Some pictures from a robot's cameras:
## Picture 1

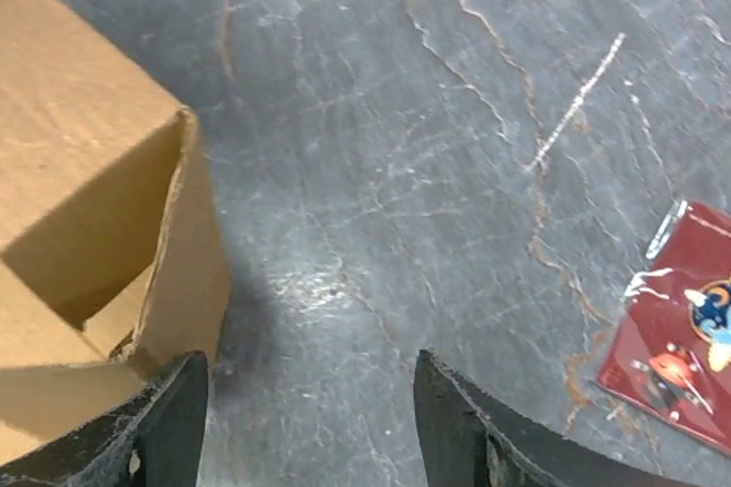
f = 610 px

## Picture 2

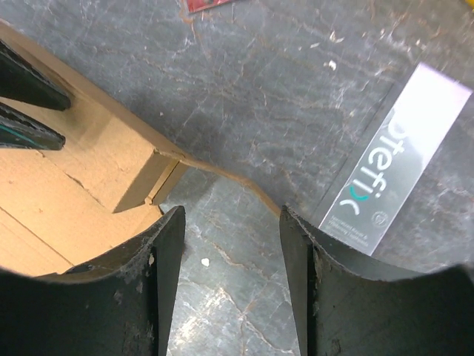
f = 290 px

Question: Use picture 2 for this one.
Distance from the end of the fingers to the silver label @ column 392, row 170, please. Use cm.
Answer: about 13.1 cm

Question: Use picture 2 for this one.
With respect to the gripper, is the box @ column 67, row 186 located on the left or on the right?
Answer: left

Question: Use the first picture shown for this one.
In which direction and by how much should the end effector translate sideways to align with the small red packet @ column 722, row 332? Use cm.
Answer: right: 13.3 cm

